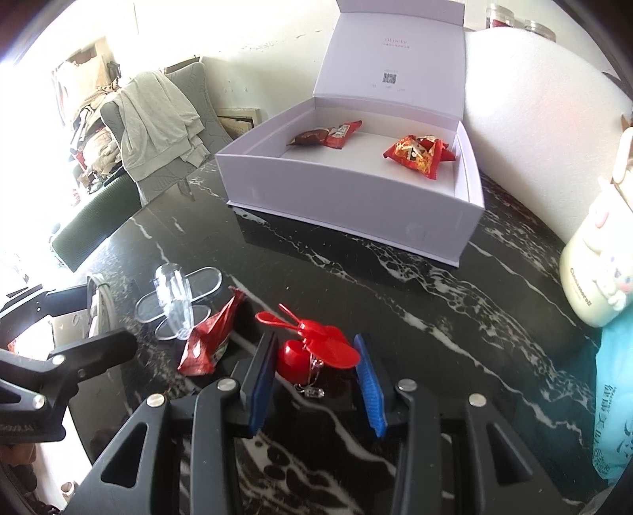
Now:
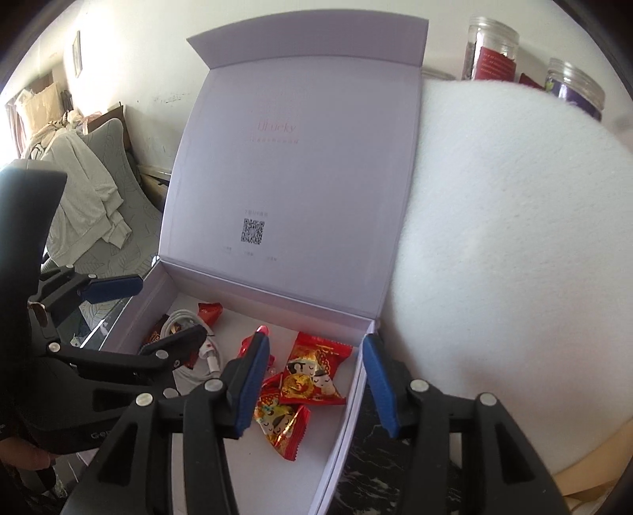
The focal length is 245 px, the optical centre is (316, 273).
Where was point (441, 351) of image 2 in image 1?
[498, 124]
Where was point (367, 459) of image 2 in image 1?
hidden
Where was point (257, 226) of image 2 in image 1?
[392, 76]
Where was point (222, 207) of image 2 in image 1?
[368, 68]
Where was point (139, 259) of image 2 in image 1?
hidden
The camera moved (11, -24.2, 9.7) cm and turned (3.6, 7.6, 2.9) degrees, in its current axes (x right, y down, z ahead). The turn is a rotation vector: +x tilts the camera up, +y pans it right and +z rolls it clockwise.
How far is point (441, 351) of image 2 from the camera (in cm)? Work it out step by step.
Same point in image 1: (498, 124)
Lens distortion: too large to triangulate
Depth by eye ≈ 14.5 cm
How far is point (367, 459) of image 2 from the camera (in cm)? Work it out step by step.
Same point in image 1: hidden, so can't triangulate
Depth by eye ≈ 16.4 cm
